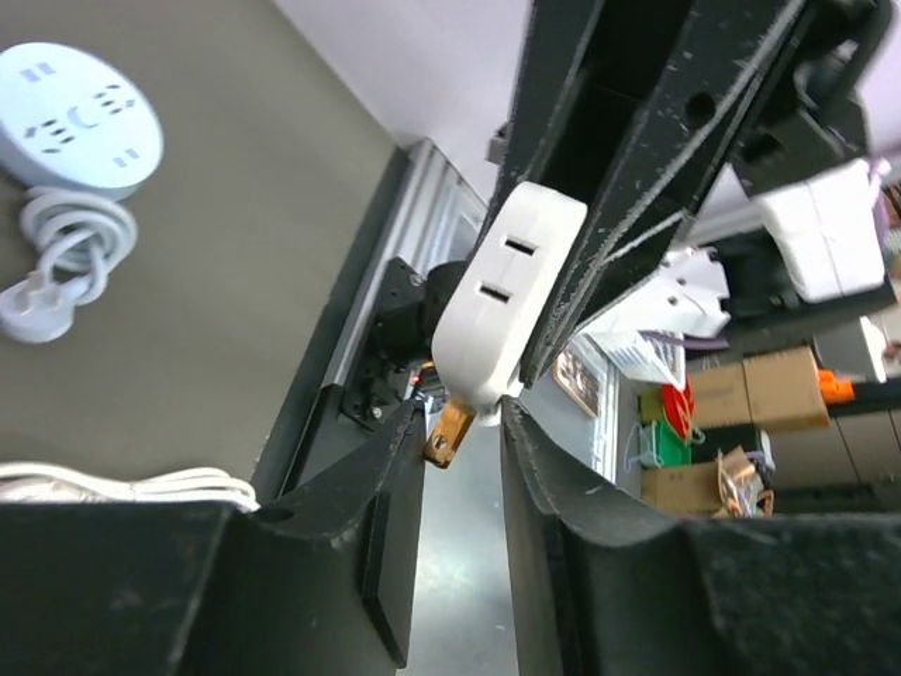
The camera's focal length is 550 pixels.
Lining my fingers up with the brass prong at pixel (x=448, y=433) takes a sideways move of 3 millimeters to the left.
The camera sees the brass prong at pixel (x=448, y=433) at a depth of 134 millimeters.
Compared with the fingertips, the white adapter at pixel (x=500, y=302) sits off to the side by 9 millimeters to the right.
